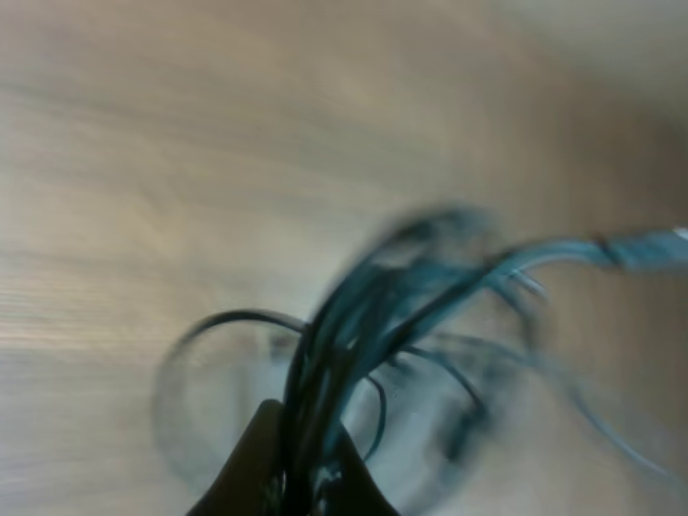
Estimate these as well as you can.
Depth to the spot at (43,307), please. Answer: Approx. 24.1 cm.
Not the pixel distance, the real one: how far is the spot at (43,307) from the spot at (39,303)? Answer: Approx. 0.3 cm.
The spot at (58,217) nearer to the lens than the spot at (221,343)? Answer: Yes.
